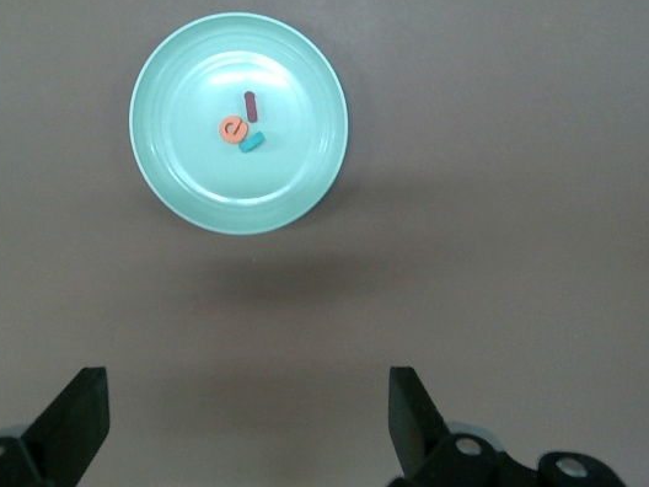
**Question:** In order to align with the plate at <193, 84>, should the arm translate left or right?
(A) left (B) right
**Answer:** (A)

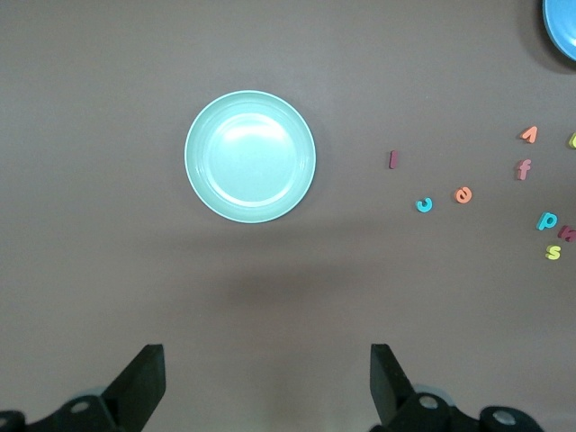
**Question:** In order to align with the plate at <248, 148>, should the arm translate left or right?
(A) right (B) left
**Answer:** (B)

